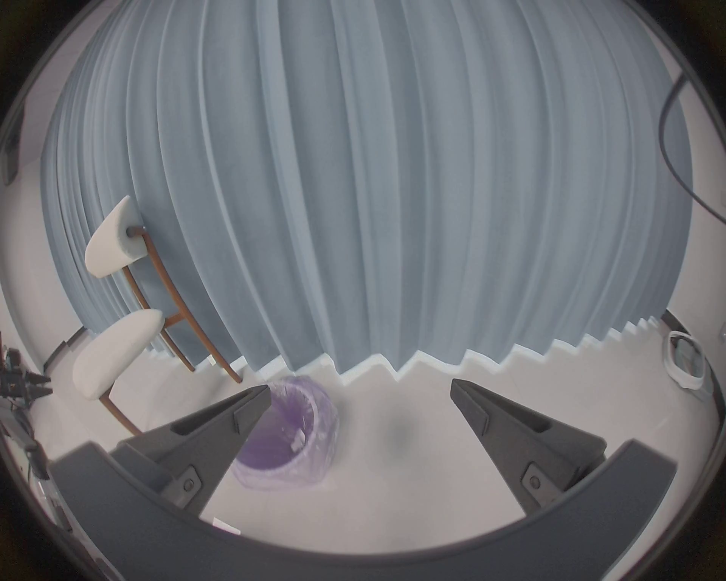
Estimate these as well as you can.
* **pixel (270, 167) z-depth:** 43.2 centimeters
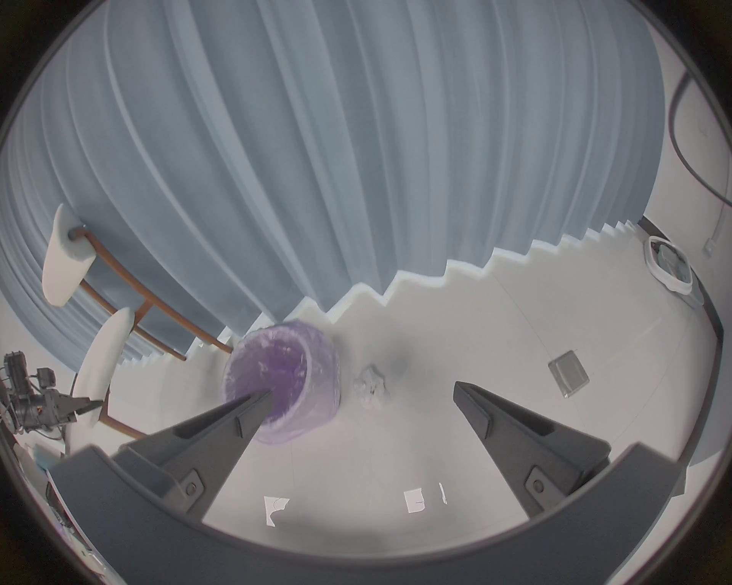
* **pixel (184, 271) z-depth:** 47.2 centimeters
